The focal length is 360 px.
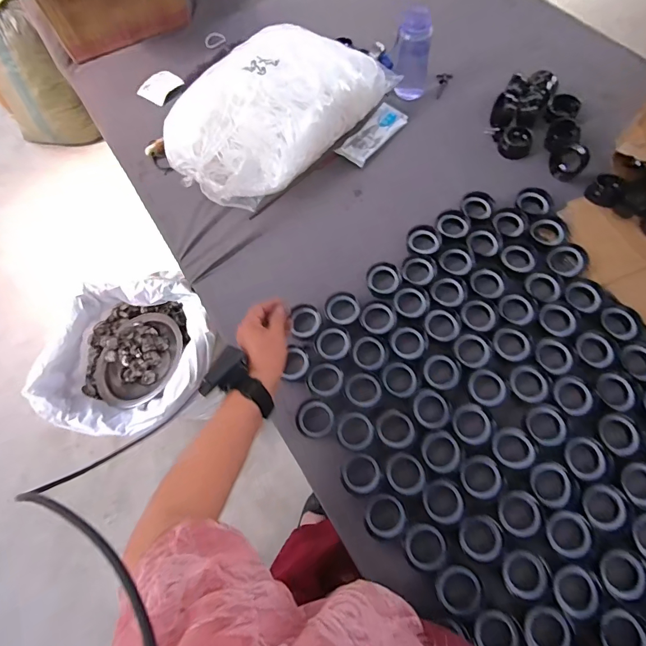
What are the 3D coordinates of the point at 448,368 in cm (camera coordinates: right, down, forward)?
(22.9, 8.3, 66.5)

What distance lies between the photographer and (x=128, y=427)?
104.3cm

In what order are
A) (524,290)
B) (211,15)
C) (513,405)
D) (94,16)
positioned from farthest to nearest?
(211,15) → (94,16) → (524,290) → (513,405)

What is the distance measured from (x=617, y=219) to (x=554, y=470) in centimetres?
53.1

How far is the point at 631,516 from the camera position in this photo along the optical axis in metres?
0.53

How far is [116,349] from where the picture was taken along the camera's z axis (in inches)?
48.15

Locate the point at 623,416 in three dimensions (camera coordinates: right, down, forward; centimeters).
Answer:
(48.4, 15.0, 58.7)

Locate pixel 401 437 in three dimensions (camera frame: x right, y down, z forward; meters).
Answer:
(0.133, 0.195, 0.621)

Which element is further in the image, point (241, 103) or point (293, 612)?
point (241, 103)

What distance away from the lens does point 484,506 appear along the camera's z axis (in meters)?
0.56

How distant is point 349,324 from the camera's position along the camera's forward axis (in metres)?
0.69

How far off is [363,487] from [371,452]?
0.06m

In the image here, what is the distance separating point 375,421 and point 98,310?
2.902ft

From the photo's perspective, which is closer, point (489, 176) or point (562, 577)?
point (562, 577)

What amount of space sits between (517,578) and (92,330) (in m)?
1.36

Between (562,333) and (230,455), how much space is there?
645mm

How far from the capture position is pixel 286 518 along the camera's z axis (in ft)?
4.27

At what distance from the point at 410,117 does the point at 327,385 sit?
712mm

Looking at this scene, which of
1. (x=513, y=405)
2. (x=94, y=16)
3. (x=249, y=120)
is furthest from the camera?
(x=94, y=16)

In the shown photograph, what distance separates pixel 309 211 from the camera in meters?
0.84

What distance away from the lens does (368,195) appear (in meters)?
0.84

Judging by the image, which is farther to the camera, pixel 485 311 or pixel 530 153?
pixel 530 153

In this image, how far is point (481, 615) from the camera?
51.4 cm
